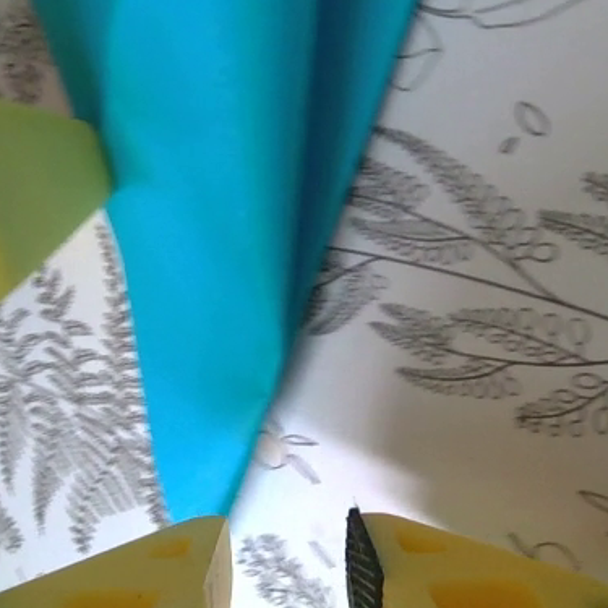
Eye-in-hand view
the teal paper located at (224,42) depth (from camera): 9 cm
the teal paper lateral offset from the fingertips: 1 cm to the left
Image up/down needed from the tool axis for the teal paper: up
